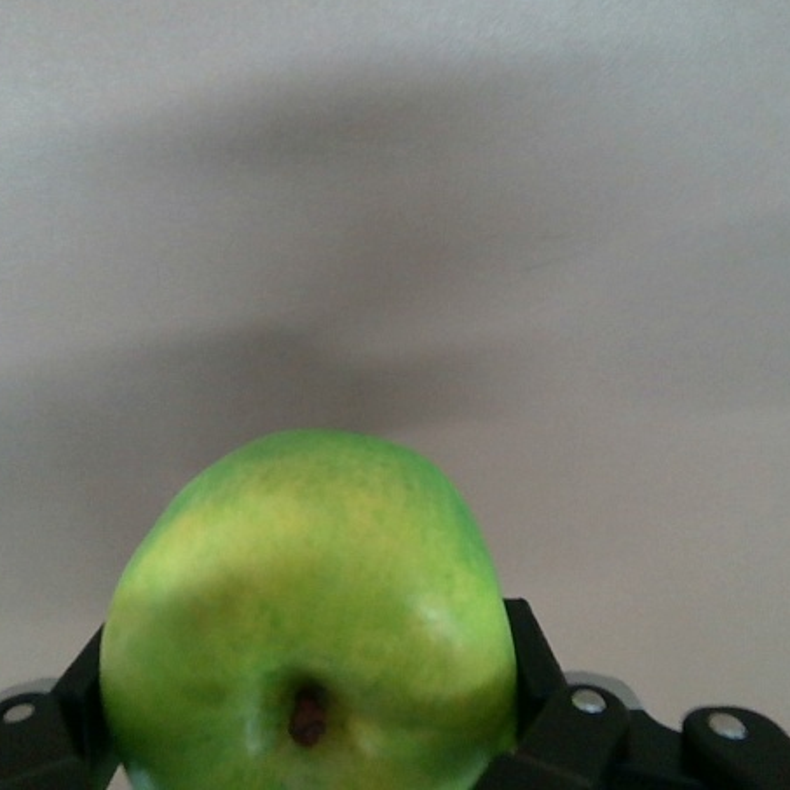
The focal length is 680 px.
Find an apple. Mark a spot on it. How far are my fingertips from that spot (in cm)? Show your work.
Where the fingertips would meet: pixel (324, 619), depth ≈ 16.4 cm
Apple: pixel (307, 637), depth ≈ 11.0 cm
Ahead = object depth - fingertip depth = 11.0 - 16.4 = -5.4 cm
Right of the fingertips ≈ 0.1 cm
Down from the fingertips ≈ -1.7 cm
Total distance = √(ahead² + right² + down²) = √((-5.4)² + 0.1² + (-1.7)²) = 5.7 cm
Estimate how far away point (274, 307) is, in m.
0.293
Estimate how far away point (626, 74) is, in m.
0.236
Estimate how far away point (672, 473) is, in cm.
30.8
